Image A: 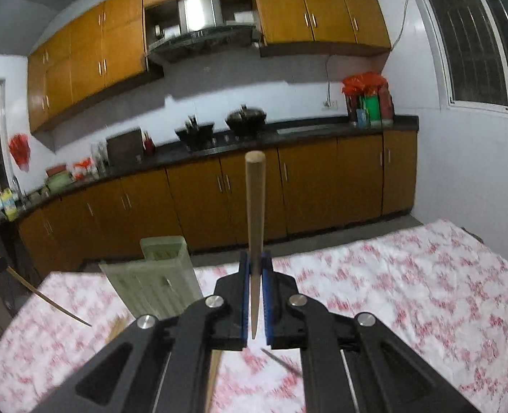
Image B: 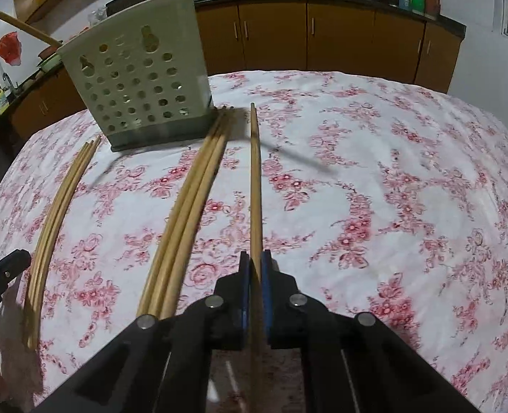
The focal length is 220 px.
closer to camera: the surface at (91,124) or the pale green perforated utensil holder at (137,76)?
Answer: The pale green perforated utensil holder at (137,76)
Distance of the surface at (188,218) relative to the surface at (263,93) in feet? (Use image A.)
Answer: 4.0 feet
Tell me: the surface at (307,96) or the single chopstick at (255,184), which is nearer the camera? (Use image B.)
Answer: The single chopstick at (255,184)
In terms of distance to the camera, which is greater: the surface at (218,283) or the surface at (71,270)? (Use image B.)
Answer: The surface at (71,270)
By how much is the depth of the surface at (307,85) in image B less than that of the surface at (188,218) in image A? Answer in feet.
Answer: 4.1 feet
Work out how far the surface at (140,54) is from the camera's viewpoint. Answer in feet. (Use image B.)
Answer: 0.4 feet
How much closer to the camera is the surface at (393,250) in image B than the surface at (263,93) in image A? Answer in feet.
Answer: 5.3 feet
